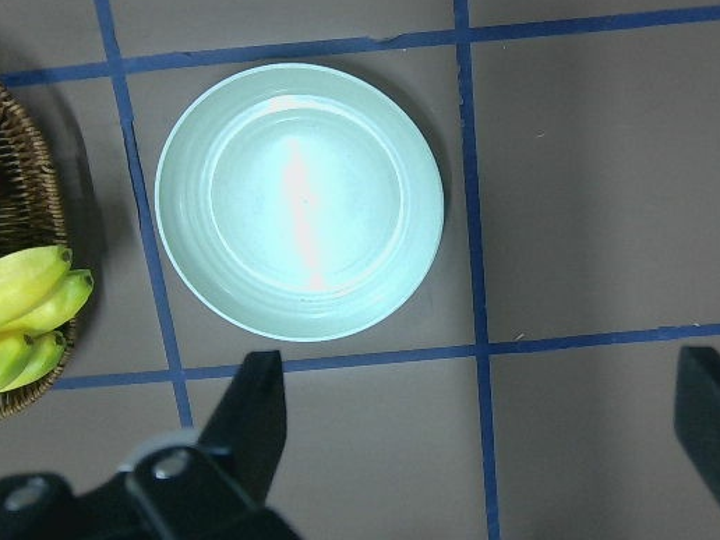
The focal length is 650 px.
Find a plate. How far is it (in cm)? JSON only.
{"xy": [299, 190], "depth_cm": 46.4}
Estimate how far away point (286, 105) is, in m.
0.445
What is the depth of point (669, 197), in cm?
47.7
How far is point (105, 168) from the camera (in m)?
0.464
